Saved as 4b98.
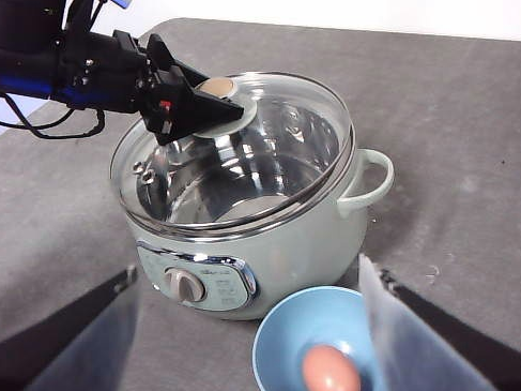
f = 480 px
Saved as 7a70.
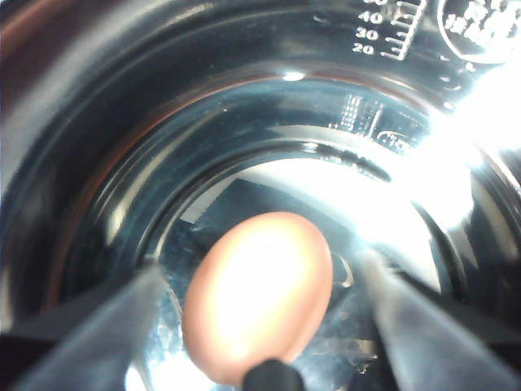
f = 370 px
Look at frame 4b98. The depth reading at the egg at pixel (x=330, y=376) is 391 mm.
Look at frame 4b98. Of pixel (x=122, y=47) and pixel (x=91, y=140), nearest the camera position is pixel (x=122, y=47).
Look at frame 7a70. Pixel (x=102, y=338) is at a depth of 95 mm.
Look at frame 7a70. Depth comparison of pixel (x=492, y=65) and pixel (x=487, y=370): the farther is pixel (x=492, y=65).
